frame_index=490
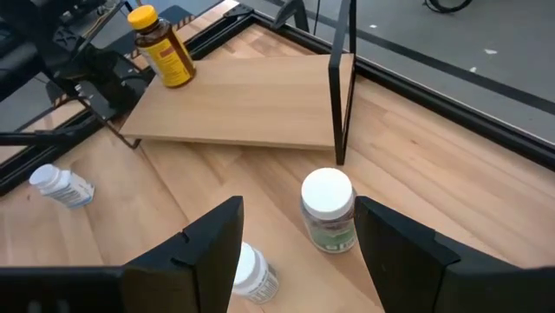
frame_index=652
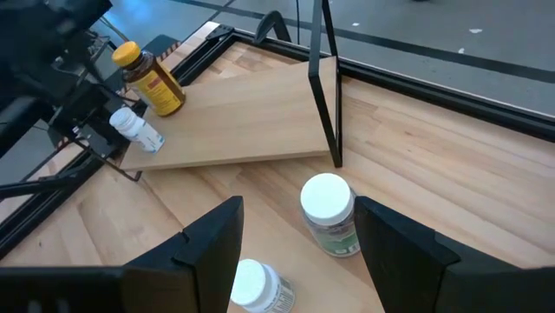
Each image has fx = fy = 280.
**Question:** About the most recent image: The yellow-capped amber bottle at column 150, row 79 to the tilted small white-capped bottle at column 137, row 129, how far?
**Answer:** about 9 cm

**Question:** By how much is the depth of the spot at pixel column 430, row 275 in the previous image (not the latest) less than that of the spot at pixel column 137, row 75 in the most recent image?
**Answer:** 42 cm

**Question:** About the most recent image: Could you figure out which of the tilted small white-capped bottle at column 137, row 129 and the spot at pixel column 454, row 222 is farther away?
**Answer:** the tilted small white-capped bottle at column 137, row 129

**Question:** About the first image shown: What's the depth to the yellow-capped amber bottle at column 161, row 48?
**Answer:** about 48 cm

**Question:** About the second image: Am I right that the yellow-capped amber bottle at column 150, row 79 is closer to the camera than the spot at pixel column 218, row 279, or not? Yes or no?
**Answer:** no

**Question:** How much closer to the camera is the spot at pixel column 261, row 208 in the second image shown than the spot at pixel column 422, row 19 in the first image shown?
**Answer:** 145 cm

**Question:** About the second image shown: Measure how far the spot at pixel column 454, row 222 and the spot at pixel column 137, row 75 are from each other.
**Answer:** about 52 cm

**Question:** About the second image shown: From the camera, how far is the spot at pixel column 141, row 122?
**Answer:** about 47 cm

